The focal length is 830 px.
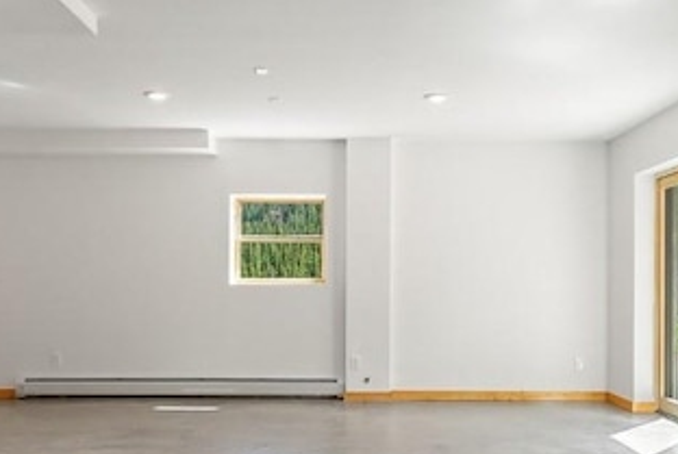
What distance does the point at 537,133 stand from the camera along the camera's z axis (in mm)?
7538

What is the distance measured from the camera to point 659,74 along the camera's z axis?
17.7 ft

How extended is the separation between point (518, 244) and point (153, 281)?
357 centimetres

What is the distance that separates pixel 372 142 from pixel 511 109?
179 centimetres

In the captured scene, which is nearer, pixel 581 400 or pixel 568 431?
pixel 568 431

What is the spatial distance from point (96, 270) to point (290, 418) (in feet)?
8.89

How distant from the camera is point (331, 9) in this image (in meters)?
4.28

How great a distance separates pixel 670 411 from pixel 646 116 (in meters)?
2.46

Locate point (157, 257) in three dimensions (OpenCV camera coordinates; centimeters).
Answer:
(-177, 31, 819)

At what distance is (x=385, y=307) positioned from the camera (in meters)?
7.84

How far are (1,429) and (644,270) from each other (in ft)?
17.8

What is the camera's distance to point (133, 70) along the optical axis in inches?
221

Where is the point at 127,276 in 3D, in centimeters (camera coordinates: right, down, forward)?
(-207, 50, 818)

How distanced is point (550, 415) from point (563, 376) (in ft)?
3.56

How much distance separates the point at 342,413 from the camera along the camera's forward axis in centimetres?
698

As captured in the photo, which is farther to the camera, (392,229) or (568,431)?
(392,229)

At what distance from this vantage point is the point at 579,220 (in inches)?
313

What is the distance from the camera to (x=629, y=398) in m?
7.13

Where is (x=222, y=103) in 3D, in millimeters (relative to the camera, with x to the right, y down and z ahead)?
(-894, -945, 6585)

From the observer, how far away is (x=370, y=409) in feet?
23.7

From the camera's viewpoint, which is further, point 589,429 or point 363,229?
point 363,229
